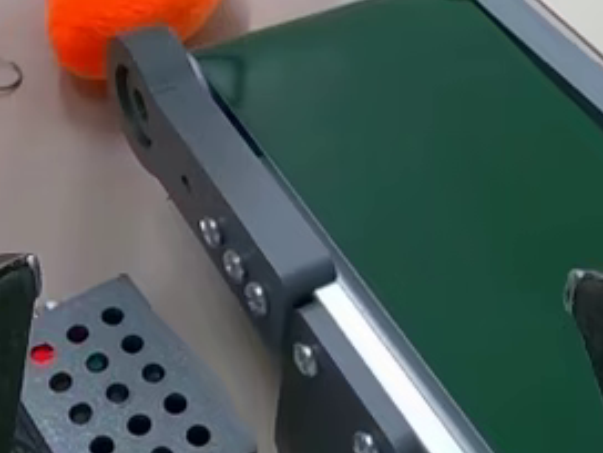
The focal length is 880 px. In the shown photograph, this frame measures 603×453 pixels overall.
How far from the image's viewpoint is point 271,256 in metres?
0.179

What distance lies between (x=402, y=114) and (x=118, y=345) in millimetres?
87

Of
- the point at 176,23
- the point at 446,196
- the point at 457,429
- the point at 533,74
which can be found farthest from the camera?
the point at 176,23

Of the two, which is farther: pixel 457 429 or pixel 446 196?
pixel 446 196

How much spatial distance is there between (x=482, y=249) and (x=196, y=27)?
0.482ft

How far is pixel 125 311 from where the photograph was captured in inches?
8.20

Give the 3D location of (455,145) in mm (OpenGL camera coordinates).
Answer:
(36, 19, -210)

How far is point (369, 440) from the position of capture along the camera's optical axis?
6.49 inches

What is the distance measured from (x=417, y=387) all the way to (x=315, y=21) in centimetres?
11.4

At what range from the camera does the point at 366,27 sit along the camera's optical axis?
0.781 feet

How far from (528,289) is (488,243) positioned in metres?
0.014

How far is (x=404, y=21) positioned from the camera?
241mm

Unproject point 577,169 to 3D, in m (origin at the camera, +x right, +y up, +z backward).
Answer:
(0.064, 0.013, -0.209)

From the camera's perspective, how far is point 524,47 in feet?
0.773

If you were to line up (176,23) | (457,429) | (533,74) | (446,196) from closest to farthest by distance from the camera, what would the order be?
1. (457,429)
2. (446,196)
3. (533,74)
4. (176,23)

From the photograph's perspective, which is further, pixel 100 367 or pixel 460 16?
pixel 460 16

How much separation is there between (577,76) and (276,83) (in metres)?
0.077

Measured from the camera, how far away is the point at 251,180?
0.631 feet

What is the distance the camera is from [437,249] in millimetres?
188

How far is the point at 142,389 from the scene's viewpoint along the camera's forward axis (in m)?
0.196

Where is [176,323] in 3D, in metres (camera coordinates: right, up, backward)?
(-0.035, -0.027, -0.243)

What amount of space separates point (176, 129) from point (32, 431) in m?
0.075
